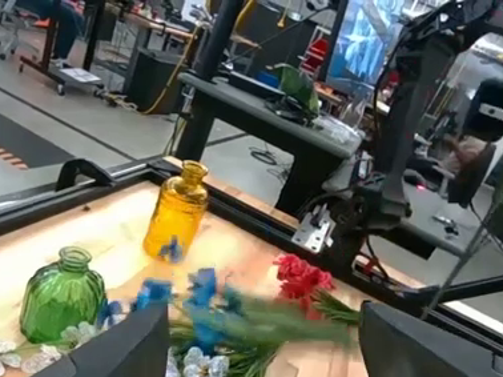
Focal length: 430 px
Q: Moving the yellow vase at (181, 201) and the green vase at (67, 292) only sideways so that one eclipses the other as seen from the camera, which gets eclipsed, the green vase at (67, 292) or the yellow vase at (181, 201)?
A: the yellow vase
Q: Which direction, left or right, should a viewer glance to move from the blue flower at (169, 253) over to the green vase at (67, 292) in this picture?
A: left
Q: If a robot correctly reported which side of the green vase at (67, 292) the yellow vase at (181, 201) is on, what did it report, left or right?
A: right
